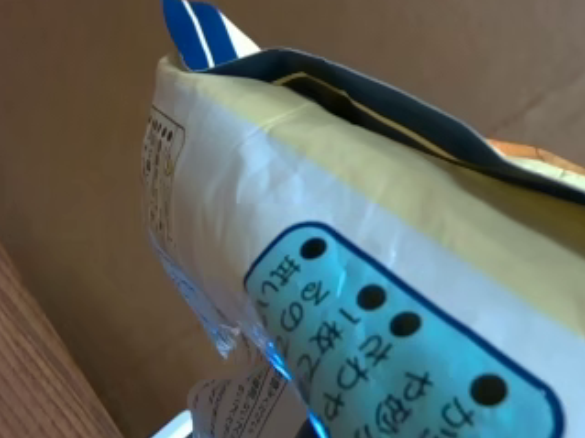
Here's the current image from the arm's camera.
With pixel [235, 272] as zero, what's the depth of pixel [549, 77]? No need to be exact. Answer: Approximately 6 inches
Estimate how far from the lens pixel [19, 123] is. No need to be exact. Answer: Approximately 14 inches
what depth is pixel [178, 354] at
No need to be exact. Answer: Approximately 13 inches
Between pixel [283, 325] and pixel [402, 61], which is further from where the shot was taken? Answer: Pixel [402, 61]
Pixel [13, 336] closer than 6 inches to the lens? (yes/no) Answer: No
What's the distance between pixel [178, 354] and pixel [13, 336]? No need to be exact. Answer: Approximately 3 inches
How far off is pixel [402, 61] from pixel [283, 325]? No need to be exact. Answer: Approximately 9 inches
